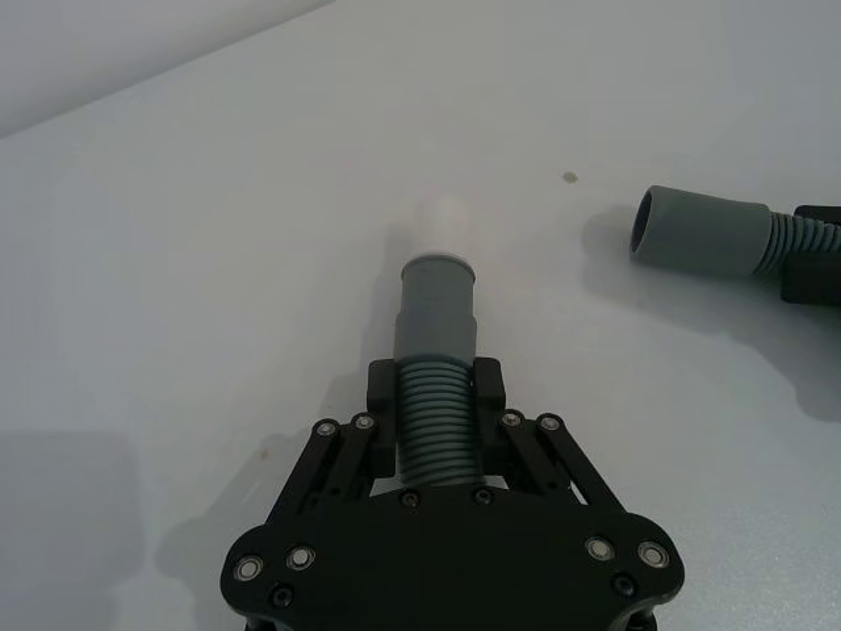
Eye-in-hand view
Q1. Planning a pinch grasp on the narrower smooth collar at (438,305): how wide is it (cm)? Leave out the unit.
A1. 2.2

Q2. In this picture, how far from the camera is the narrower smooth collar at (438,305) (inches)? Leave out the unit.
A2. 6.0

